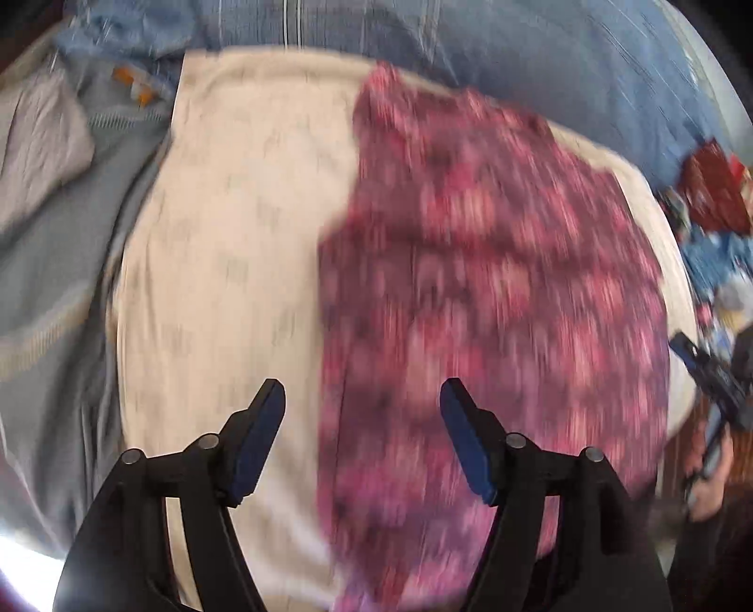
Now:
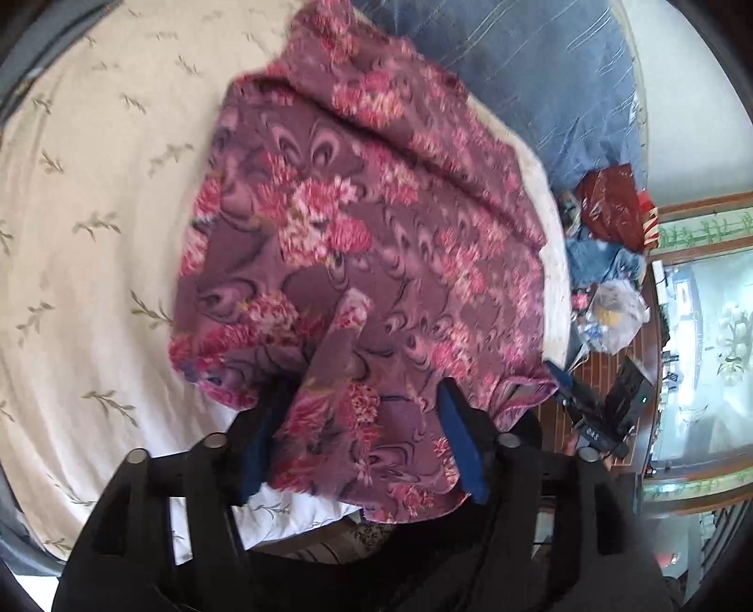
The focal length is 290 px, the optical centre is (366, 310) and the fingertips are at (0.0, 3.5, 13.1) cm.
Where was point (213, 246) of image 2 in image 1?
[346, 422]
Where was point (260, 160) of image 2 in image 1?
[370, 324]
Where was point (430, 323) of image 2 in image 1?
[550, 425]
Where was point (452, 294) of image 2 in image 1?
[571, 387]
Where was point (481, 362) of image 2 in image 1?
[604, 436]
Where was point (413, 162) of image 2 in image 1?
[519, 258]
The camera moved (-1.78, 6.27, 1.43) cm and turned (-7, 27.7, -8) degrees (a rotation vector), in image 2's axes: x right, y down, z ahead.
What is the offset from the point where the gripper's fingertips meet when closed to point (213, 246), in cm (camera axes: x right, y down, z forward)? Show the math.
Same point in image 1: (346, 422)
Lens distortion: too large to triangulate
Depth: about 11.3 cm
Right of the camera: about -6.7 cm
Down from the camera: about -2.8 cm
From the fingertips = (right, down, depth) - fingertips = (-6.7, -2.8, 11.3) - (0.0, 3.5, 13.1) = (-6.7, -6.3, -1.8) cm
Would the fingertips close on that exact spot? no
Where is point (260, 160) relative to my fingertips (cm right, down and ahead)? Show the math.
Same point in image 1: (370, 324)
Lens distortion: too large to triangulate
Depth: about 12.7 cm
Right of the camera: about -5.4 cm
Down from the camera: about -7.7 cm
From the fingertips = (right, down, depth) - fingertips = (-5.4, -7.7, 12.7) - (0.0, 3.5, 13.1) = (-5.4, -11.2, -0.4) cm
Would the fingertips close on that exact spot? no
